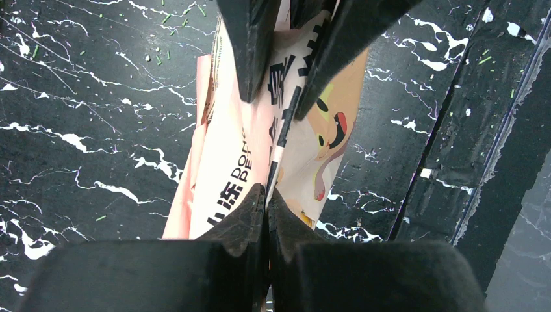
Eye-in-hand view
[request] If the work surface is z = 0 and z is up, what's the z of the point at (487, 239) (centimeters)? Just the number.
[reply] 0.0
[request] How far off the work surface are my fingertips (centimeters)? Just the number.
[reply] 14.1
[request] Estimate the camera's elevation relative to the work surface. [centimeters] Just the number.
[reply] 28.7
